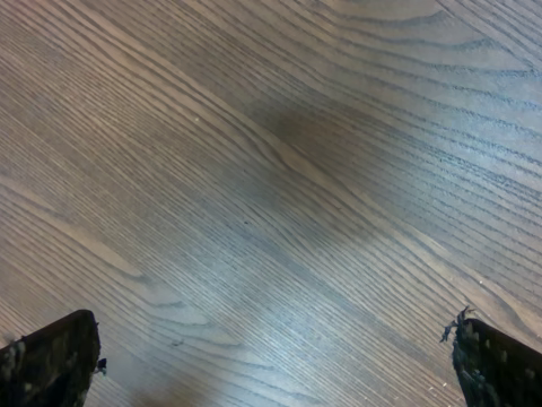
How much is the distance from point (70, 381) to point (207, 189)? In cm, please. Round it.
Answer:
21
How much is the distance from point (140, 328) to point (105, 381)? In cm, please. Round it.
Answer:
8
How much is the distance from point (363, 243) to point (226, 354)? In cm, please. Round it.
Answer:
16
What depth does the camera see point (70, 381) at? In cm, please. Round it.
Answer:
9
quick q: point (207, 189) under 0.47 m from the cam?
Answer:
Yes
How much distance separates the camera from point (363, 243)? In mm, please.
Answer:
264
